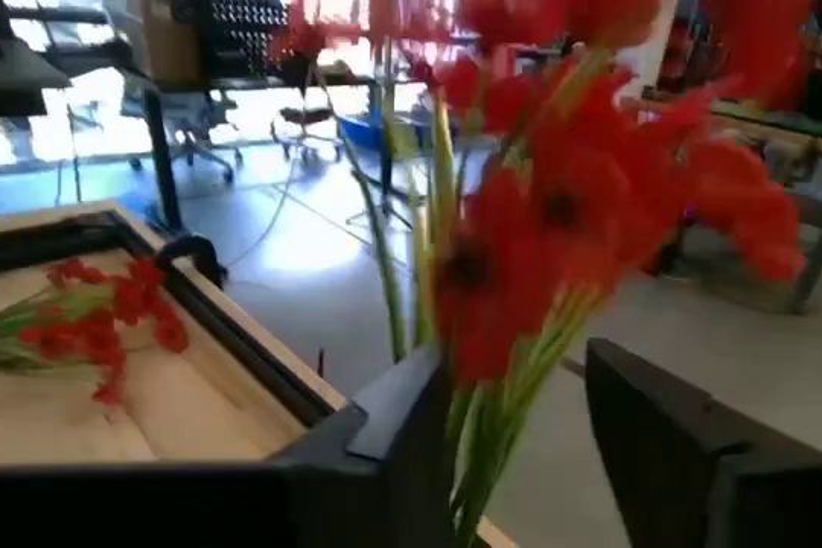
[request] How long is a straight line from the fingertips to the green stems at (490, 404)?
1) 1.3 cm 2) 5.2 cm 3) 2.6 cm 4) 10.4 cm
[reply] 1
